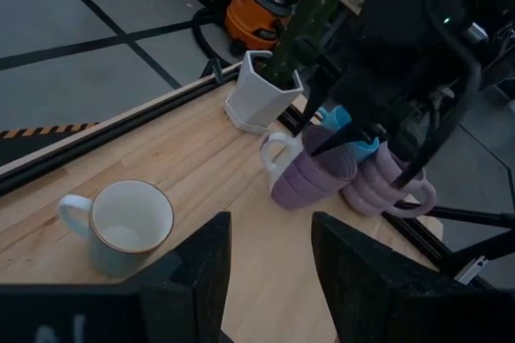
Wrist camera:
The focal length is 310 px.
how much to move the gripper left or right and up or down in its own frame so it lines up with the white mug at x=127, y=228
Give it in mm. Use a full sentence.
In the gripper's own frame, pointing the fingers straight at the white mug at x=127, y=228 calls for a shift of 146 millimeters to the left and 120 millimeters down.
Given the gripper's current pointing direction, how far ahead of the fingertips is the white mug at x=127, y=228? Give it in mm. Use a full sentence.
For the fingertips to be even with the white mug at x=127, y=228, the arm must advance 209 millimeters.
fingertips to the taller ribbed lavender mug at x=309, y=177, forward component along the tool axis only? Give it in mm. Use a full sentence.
Moving straight along its axis, the tool tip reaches the level of the taller ribbed lavender mug at x=309, y=177 after 252 millimeters.
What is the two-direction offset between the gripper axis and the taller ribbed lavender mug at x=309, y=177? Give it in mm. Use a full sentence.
In the end effector's frame, pointing the fingers straight at the taller ribbed lavender mug at x=309, y=177 calls for a shift of 64 millimeters to the right and 75 millimeters down.
